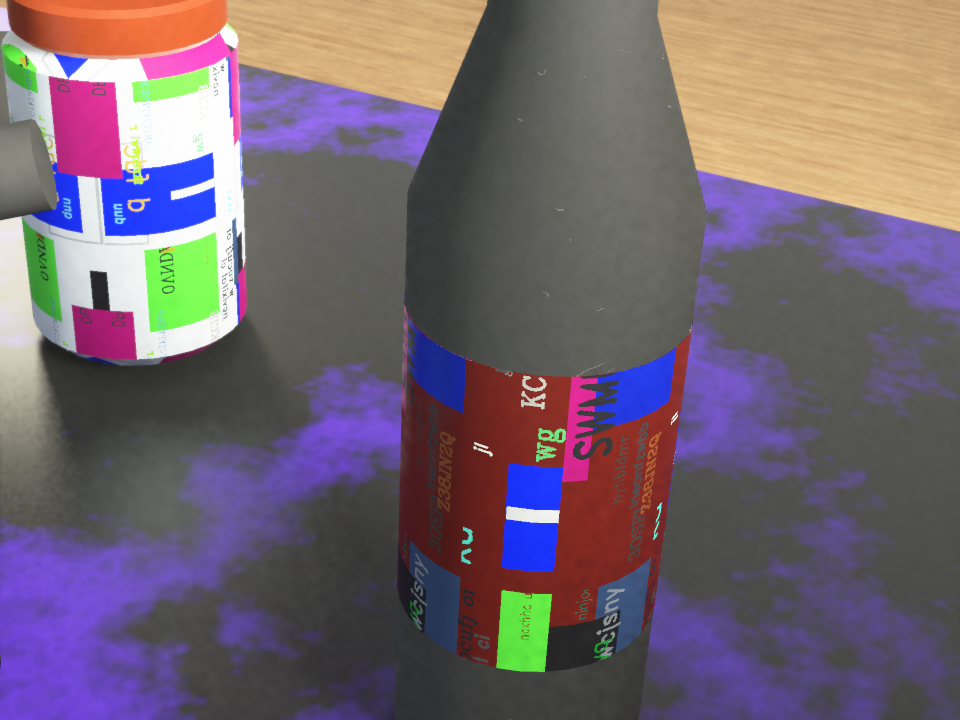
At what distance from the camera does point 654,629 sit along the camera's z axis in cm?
40.8

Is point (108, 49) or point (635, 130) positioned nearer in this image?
point (635, 130)

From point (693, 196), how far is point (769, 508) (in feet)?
0.60

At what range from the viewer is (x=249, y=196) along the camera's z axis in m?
0.62

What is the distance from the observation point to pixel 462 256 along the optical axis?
289mm

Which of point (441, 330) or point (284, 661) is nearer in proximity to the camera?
point (441, 330)

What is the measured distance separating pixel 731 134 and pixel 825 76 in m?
0.45

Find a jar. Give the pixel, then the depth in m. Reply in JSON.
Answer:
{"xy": [132, 173], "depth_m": 0.468}

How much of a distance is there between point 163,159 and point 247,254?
0.11m

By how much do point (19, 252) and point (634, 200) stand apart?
352mm

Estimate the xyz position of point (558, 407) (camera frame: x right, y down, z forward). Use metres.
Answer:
(0.015, 0.009, 0.299)

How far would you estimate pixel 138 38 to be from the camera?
0.45 metres

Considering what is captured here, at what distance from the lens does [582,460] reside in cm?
30.6

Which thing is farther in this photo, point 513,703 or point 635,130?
point 513,703

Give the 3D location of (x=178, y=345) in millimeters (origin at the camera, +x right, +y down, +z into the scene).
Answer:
(-98, -5, 504)

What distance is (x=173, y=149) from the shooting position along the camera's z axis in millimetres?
470

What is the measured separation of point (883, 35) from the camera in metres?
3.71

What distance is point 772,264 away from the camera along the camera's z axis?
0.59 m
